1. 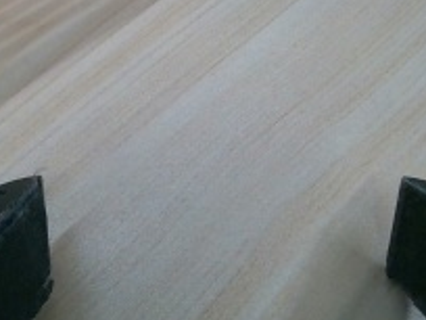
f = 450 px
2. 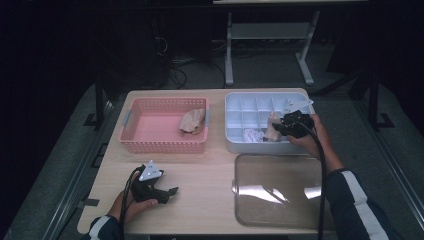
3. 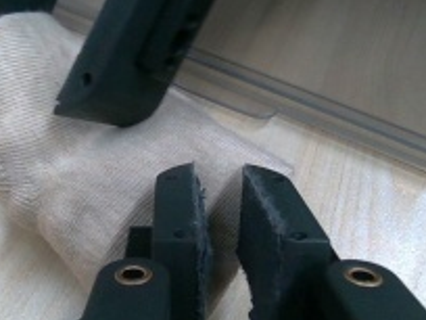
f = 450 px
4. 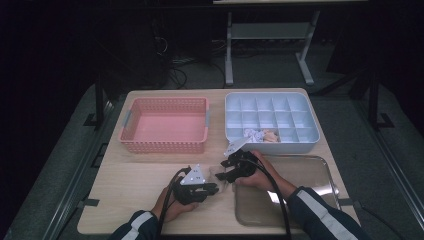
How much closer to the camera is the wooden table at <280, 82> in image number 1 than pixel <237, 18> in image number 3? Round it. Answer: 0.06 m
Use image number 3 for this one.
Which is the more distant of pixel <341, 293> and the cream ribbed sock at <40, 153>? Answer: the cream ribbed sock at <40, 153>
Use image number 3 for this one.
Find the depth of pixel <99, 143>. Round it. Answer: approx. 0.09 m
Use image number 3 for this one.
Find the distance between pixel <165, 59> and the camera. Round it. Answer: approx. 0.10 m
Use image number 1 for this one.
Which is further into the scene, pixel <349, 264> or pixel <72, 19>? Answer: pixel <72, 19>
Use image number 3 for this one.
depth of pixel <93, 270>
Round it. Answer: approx. 0.09 m
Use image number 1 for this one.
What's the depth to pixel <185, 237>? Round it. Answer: approx. 0.11 m
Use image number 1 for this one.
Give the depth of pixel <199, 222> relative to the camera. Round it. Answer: approx. 0.11 m
